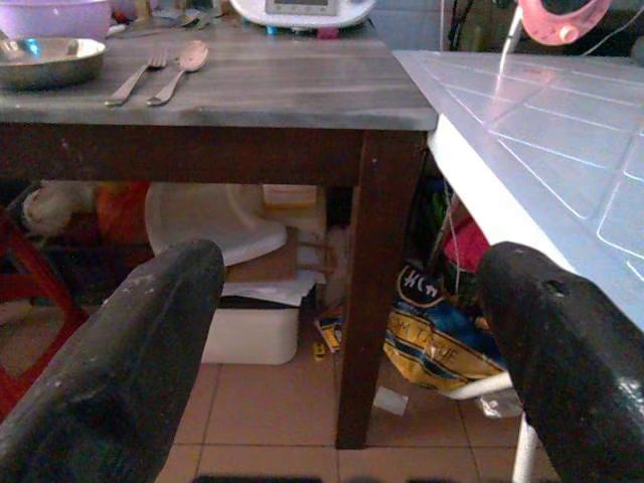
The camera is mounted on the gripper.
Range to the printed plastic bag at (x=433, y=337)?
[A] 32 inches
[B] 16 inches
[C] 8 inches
A
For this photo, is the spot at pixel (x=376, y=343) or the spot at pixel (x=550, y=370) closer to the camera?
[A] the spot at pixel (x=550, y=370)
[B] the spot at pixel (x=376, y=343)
A
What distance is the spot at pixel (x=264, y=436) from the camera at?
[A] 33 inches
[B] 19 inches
A
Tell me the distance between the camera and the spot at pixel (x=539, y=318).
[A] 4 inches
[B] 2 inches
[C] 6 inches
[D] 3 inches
D
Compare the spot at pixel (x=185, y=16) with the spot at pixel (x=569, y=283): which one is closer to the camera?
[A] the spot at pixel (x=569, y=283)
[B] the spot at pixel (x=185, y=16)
A
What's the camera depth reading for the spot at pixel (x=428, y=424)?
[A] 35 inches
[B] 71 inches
A
